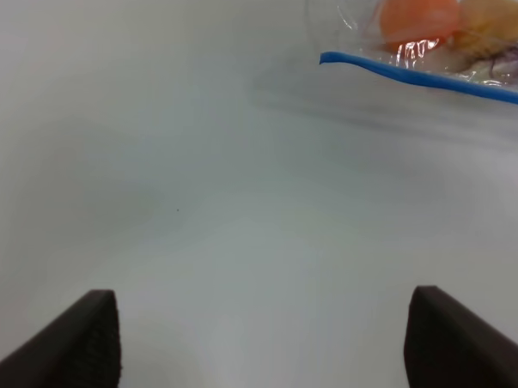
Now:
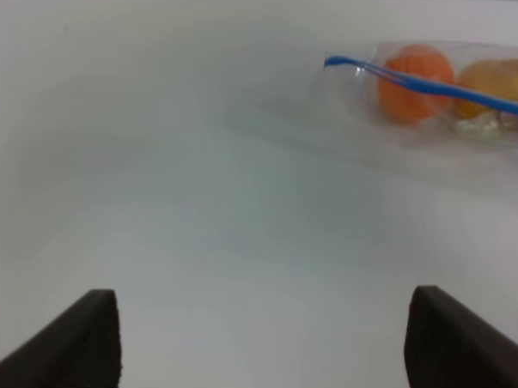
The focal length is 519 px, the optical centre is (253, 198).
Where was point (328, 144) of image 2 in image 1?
[331, 91]
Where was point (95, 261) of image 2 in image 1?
[88, 197]
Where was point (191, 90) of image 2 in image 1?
[190, 38]
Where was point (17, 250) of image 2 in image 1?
[6, 184]
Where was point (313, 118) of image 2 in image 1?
[315, 67]
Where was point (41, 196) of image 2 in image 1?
[33, 132]
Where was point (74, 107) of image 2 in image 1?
[70, 50]
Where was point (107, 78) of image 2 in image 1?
[105, 24]
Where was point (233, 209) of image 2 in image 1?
[233, 150]
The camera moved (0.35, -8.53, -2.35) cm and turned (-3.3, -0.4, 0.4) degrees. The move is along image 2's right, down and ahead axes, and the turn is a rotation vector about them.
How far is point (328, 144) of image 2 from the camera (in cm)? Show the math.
Same point in image 1: (331, 91)
Lens distortion: small
Without the rotation = (331, 91) rotated by (3.3, 0.4, -0.4) degrees = (335, 59)
Disparity in y = 59 − 144 = -85 px
Pixels from centre = 59 − 198 = -139 px
Depth = (focal length × move down − pixels from centre × move ahead) ÷ disparity = (519 × (-8.53) − (-139) × (-2.35)) ÷ (-85) = (-4427.07 − 326.65) ÷ (-85) = -4753.72 ÷ (-85) = 55.9 cm
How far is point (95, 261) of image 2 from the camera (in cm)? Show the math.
Same point in image 1: (88, 197)
Lens distortion: small
Without the rotation = (88, 197) rotated by (3.3, 0.4, -0.4) degrees = (92, 168)
Disparity in y = 168 − 261 = -93 px
Pixels from centre = 168 − 198 = -30 px
Depth = (focal length × move down − pixels from centre × move ahead) ÷ disparity = (519 × (-8.53) − (-30) × (-2.35)) ÷ (-93) = (-4427.07 − 70.5) ÷ (-93) = -4497.57 ÷ (-93) = 48.4 cm
